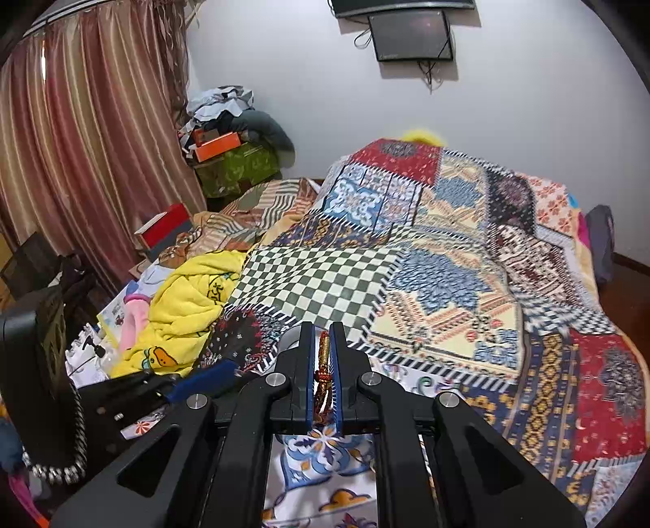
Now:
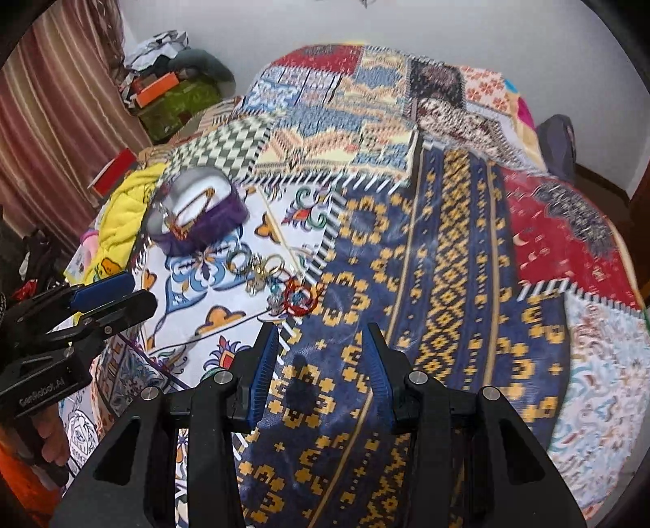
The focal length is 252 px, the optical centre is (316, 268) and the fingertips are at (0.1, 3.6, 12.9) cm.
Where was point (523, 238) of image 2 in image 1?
[583, 423]
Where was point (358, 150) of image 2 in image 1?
[477, 338]
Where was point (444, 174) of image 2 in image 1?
[542, 367]
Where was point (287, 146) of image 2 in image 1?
[408, 320]
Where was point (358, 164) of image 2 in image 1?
[479, 360]
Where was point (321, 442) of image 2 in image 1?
out of view
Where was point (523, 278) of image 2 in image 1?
[575, 458]
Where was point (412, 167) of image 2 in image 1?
[521, 364]
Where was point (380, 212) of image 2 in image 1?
[491, 409]
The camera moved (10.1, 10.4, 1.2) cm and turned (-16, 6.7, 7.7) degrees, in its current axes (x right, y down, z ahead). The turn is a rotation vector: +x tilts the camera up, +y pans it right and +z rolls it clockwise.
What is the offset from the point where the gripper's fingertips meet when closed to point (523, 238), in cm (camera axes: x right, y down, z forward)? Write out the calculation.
Match in image 1: (583, 423)
Lens distortion: too large to triangulate
Depth ≈ 14.6 cm
Right of the camera ≈ 16.2 cm
Down from the camera ≈ -2.4 cm
Offset = (right, down, depth) − fingertips = (16.2, -2.4, 14.6) − (0.1, 3.6, 12.9) = (16.1, -6.0, 1.7) cm
Between the fingers? no
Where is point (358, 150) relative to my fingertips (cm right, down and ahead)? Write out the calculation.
Match in image 1: (477, 338)
Lens distortion: too large to triangulate
Depth ≈ 22.8 cm
Right of the camera ≈ 4.2 cm
Down from the camera ≈ -11.8 cm
Offset = (right, down, depth) − fingertips = (4.2, -11.8, 22.8) − (0.1, 3.6, 12.9) = (4.1, -15.4, 9.9) cm
Between the fingers? no
